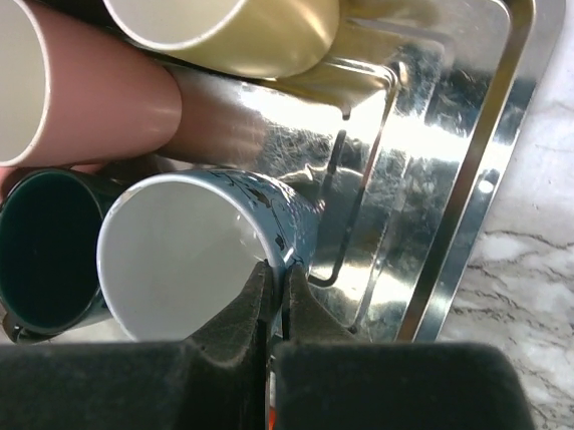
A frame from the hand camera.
<question>Checking: how far is the metal tray @ <478, 178> from my camera right now? Report lengths in m. Just the number.</question>
<answer>0.190</answer>
<question>Checking: how far is the blue mug @ <177, 254> from my camera right now? Report lengths in m. Just the number.</question>
<answer>0.199</answer>
<question>Checking: how far is point <99, 119> from my camera right now? Report lengths in m. Just the number.</question>
<answer>0.205</answer>
<question>Checking: how far is point <144, 127> from my camera right now? Report lengths in m. Just the number.</question>
<answer>0.243</answer>
<question>Checking: how far is point <470, 157> from my camera right now? Report lengths in m. Just the number.</question>
<answer>0.198</answer>
<question>Checking: how far is point <299, 231> from my camera right now? Report lengths in m. Just the number.</question>
<answer>0.171</answer>
<question>distance from camera to point <29, 301>? Report lengths in m. Just the number.</question>
<answer>0.227</answer>
